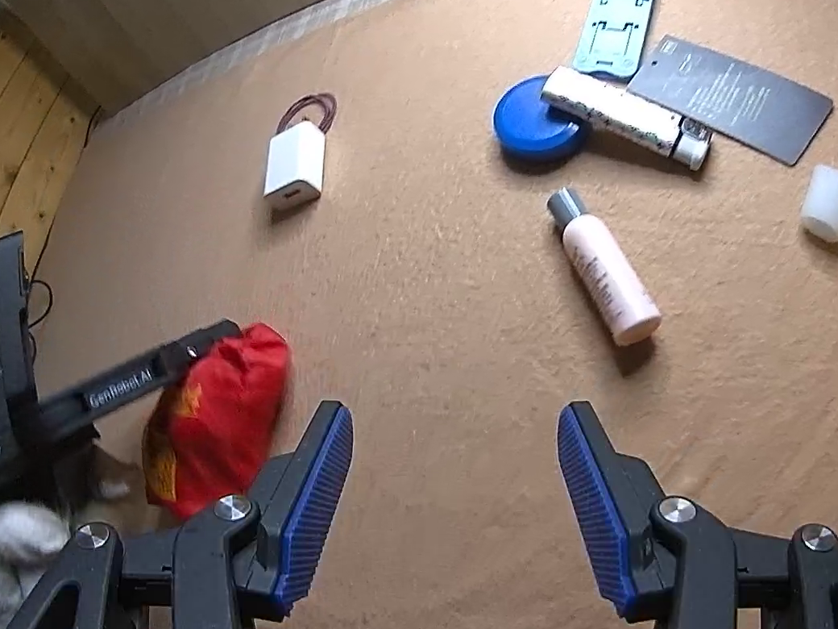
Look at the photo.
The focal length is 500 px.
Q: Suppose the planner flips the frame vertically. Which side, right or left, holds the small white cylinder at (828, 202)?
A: Right.
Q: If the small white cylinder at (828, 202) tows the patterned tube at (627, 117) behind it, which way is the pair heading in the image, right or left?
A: Right.
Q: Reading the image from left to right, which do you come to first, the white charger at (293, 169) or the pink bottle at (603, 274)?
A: The white charger.
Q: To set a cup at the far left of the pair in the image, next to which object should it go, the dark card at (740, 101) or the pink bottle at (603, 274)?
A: The pink bottle.
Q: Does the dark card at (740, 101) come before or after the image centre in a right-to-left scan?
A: Before.
